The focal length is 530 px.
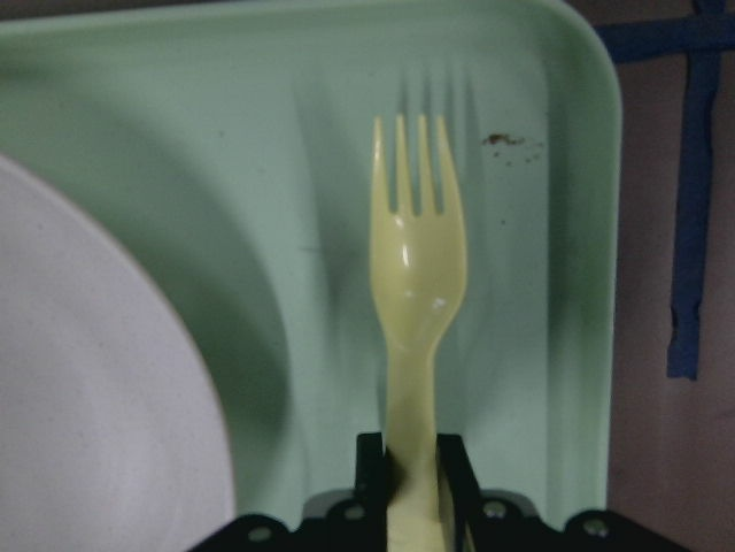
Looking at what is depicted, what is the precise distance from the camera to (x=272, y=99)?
141mm

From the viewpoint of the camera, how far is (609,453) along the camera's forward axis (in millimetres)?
179

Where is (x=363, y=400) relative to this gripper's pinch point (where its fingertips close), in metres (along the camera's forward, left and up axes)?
(0.006, 0.014, 0.020)

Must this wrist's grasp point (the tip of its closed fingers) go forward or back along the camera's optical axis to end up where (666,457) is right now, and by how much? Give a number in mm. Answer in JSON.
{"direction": "forward", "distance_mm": 22}

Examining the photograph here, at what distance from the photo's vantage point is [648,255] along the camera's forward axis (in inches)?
6.36

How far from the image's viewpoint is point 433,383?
0.490 feet

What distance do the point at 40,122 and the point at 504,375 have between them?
14.9cm

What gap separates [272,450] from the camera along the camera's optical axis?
6.60 inches

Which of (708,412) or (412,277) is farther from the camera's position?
(708,412)

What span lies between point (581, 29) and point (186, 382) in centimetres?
13.7

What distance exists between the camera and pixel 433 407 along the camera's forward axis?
0.149 meters

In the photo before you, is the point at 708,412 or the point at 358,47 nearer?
the point at 358,47

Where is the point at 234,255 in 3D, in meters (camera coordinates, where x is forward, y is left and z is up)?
(0.151, 0.040, 0.005)

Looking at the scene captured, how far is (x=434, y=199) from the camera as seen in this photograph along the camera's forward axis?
0.144m

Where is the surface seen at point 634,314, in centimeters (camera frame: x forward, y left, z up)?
(16.6, -8.1, -1.3)

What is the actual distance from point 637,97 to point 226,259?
0.125 metres

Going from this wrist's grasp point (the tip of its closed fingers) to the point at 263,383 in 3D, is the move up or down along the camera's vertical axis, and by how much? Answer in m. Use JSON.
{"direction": "up", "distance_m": 0.026}

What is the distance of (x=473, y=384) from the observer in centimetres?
16.7

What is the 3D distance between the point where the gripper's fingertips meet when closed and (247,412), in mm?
53

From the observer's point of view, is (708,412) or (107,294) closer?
(107,294)

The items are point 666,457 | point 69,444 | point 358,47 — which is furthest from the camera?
point 666,457

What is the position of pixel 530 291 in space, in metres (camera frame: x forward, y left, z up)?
(0.160, -0.047, -0.006)

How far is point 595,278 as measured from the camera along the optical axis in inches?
6.13

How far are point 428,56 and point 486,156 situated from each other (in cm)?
3.1

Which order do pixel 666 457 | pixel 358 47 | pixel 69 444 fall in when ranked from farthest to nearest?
pixel 666 457, pixel 69 444, pixel 358 47

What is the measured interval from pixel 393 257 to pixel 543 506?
0.106m

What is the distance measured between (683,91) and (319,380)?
0.442ft
